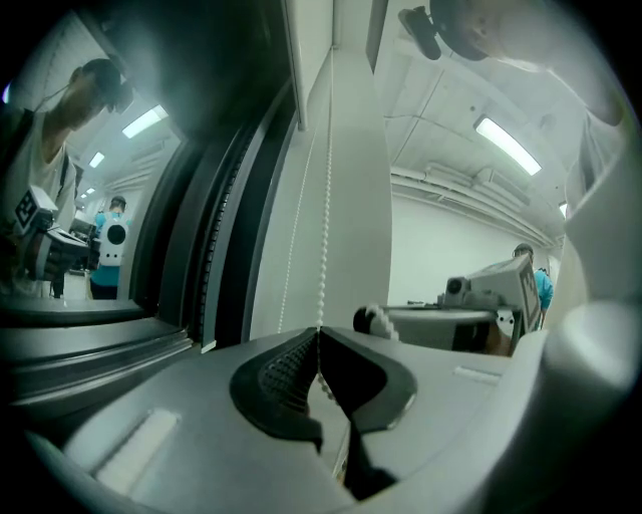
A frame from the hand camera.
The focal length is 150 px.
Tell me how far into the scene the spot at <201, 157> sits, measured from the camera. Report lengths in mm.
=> 197 mm
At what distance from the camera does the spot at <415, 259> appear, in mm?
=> 1858 mm
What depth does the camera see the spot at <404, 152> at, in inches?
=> 61.7 in
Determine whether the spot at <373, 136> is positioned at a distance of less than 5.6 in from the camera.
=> no
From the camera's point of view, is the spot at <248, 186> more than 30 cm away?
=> no
